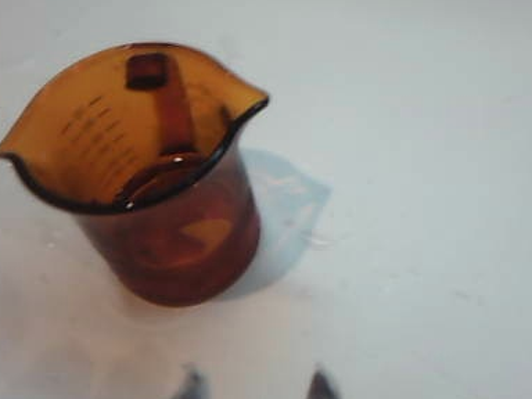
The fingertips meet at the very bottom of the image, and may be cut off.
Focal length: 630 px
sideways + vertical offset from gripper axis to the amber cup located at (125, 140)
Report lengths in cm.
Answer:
left by 5.4, then down by 2.2
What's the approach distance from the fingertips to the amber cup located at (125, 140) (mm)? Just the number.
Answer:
104
